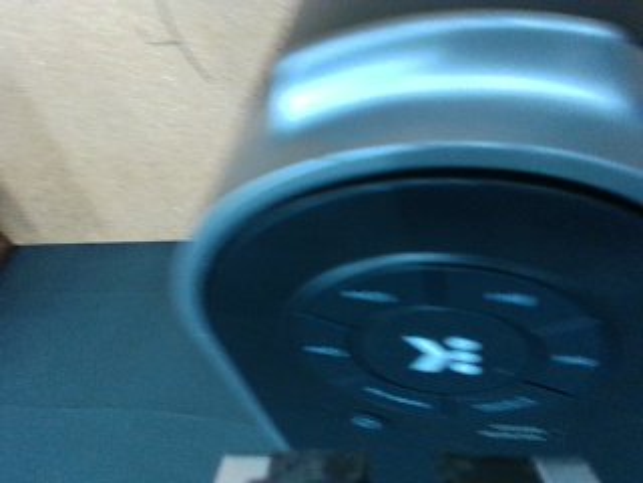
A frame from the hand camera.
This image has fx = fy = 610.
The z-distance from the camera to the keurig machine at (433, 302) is 11.9 centimeters.
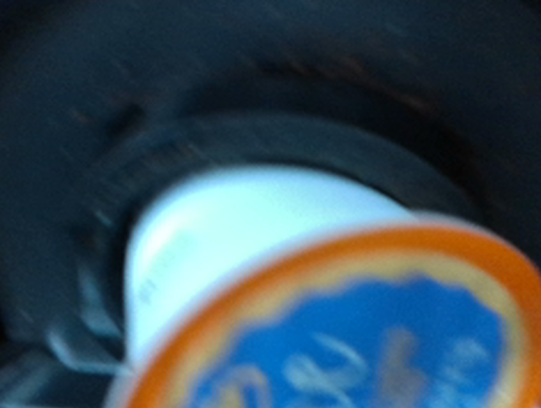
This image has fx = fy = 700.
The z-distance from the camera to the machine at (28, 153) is 9.5 centimeters.
